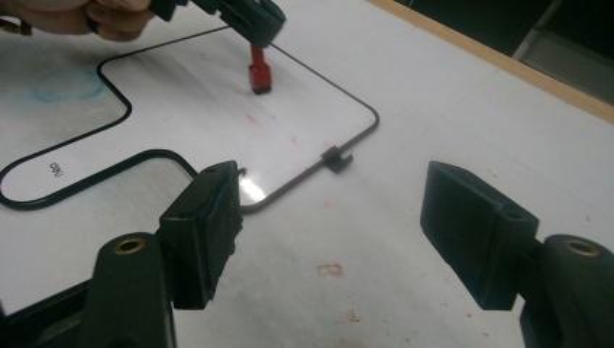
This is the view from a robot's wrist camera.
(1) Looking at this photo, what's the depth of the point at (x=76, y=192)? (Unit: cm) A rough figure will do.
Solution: 19cm.
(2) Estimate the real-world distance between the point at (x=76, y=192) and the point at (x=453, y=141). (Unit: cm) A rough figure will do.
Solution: 28cm.
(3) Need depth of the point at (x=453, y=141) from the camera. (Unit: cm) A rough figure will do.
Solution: 28cm.
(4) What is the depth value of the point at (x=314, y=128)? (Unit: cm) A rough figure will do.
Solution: 25cm.
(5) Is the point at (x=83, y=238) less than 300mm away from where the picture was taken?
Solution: Yes.
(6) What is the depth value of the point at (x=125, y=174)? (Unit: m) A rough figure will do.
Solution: 0.20m.
